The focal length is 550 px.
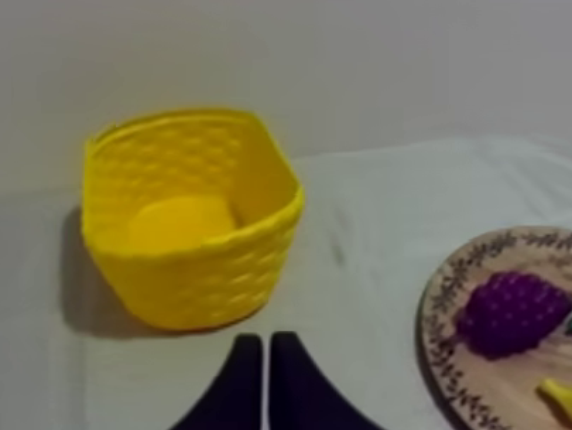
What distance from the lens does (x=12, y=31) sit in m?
0.555

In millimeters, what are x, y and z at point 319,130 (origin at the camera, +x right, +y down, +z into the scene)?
(45, -111, 719)

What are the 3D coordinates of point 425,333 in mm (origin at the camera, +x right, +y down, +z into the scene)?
(127, 105, 476)

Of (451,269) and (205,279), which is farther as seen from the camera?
(451,269)

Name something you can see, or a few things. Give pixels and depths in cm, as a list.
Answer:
- grapes (513, 311): 44.2 cm
- board (442, 340): 47.1 cm
- basket (187, 218): 61.7 cm

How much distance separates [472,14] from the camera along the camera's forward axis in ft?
2.212

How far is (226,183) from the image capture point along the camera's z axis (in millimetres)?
638

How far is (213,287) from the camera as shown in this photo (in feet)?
1.475

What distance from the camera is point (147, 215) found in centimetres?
61.7

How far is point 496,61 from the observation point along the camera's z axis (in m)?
0.721

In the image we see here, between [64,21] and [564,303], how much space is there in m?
0.611

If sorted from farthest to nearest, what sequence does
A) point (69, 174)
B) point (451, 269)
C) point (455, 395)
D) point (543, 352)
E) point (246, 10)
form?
point (69, 174), point (246, 10), point (451, 269), point (543, 352), point (455, 395)

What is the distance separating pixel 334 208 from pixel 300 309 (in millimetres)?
163

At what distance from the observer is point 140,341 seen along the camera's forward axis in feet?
1.574

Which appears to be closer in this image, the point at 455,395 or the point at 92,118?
the point at 455,395

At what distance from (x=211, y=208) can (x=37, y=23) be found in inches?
11.93

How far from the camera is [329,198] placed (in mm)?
658

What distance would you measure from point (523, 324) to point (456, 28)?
42.0cm
